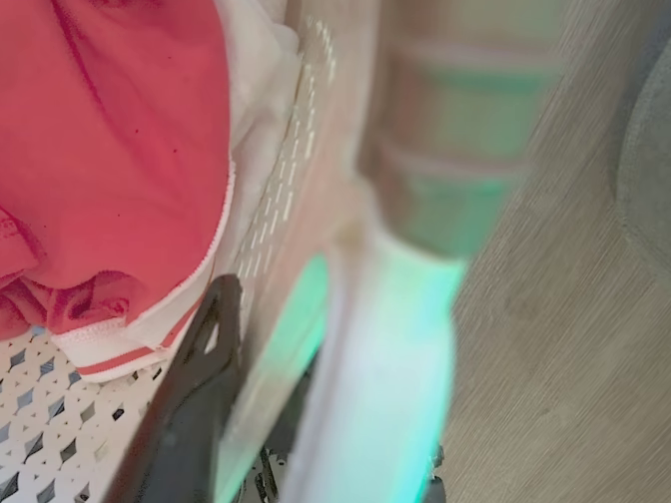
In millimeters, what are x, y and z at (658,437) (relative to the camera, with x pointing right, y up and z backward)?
(305, -177, -539)

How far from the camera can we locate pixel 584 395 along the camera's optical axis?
513 mm

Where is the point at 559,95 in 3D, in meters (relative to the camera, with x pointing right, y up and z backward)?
(0.166, 0.118, -0.391)

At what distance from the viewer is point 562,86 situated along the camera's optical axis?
38.8 centimetres

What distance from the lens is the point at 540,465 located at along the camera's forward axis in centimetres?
54.9

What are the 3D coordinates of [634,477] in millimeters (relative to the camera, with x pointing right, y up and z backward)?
(295, -225, -563)

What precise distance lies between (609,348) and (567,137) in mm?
204

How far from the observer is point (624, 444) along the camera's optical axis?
21.32 inches

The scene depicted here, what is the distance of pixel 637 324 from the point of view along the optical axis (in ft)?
1.579

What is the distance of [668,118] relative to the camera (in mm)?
246

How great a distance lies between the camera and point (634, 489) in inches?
22.49

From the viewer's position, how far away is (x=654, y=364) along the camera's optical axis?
19.71 inches

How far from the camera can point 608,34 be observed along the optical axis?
37.3cm
